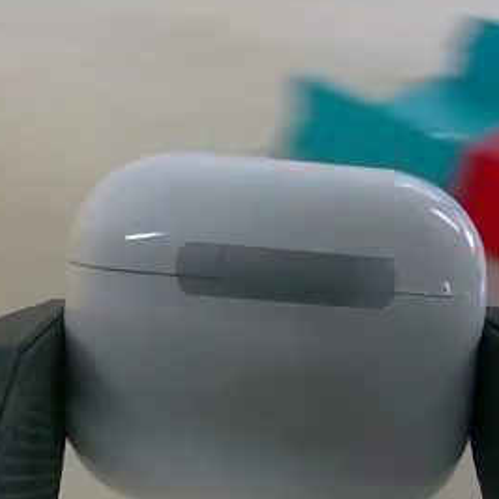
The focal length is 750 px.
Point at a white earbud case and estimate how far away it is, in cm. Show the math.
Pixel: (277, 329)
Edge pixels: (65, 320), (475, 352)
Apparent size = √((475 − 65)² + (352 − 320)²) = 411 px
Physical size ≈ 4.8 cm
Distance = focal length × physical size / apparent size = 750 × 4.8 / 411 = 8.8 cm
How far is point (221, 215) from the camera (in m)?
0.086
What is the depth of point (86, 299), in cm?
8.7
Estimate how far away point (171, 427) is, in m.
0.087
